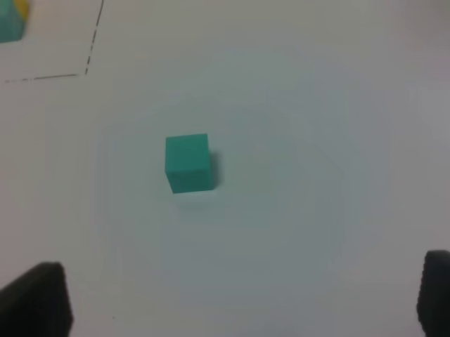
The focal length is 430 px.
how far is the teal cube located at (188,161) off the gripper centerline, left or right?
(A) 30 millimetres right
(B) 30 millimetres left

(B) 30 millimetres left

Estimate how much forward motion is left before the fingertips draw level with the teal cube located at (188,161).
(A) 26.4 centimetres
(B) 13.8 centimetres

(A) 26.4 centimetres

